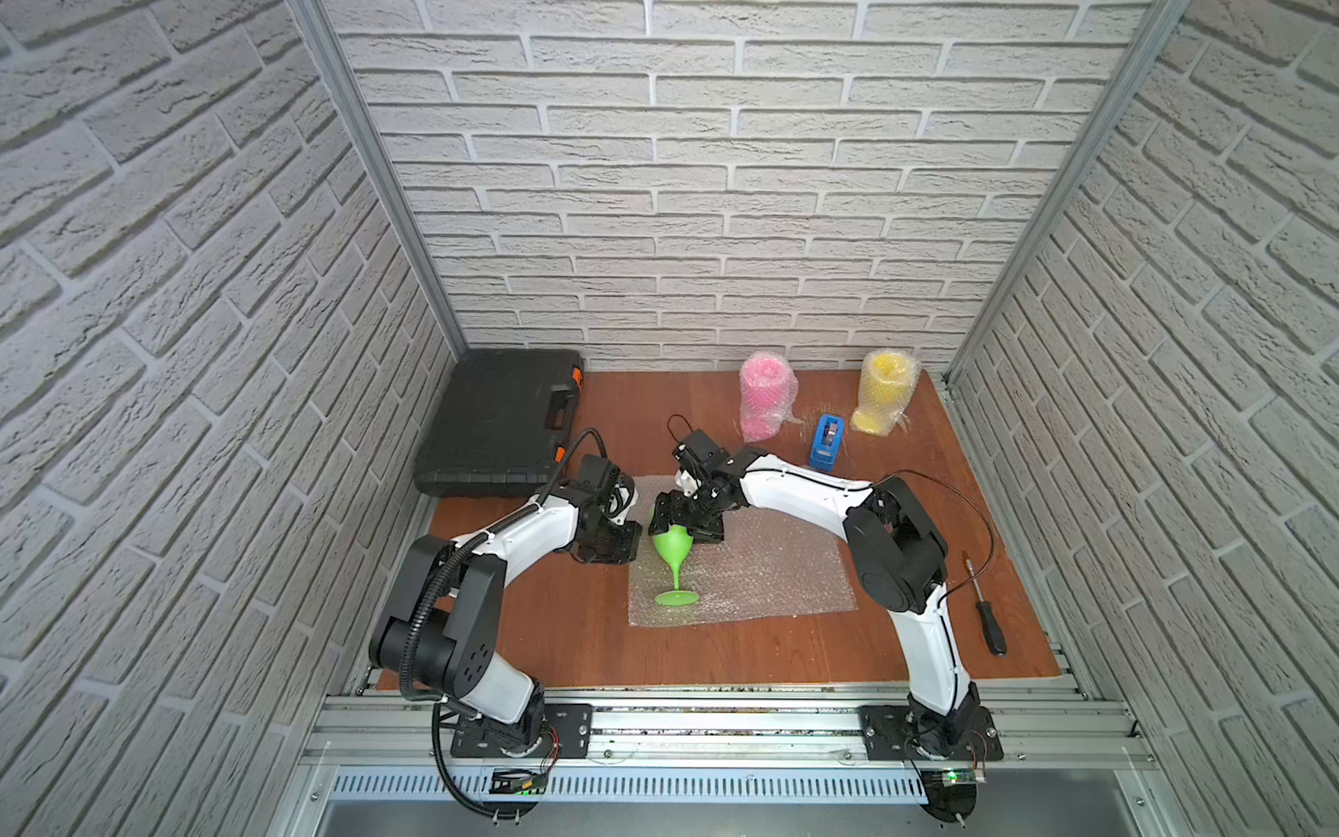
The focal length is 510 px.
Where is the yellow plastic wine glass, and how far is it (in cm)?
(883, 388), 99.2 cm
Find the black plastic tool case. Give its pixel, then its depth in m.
(498, 426), 1.030 m
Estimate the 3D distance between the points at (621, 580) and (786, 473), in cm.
41.3
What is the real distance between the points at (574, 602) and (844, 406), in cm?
72.2
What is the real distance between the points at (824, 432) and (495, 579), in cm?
77.2
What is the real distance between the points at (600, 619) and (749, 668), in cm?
26.1
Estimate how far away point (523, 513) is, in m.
0.601
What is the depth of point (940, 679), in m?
0.619
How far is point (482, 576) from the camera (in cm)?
45.9
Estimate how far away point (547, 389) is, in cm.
109.2
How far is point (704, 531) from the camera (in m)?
0.848
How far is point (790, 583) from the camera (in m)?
0.902
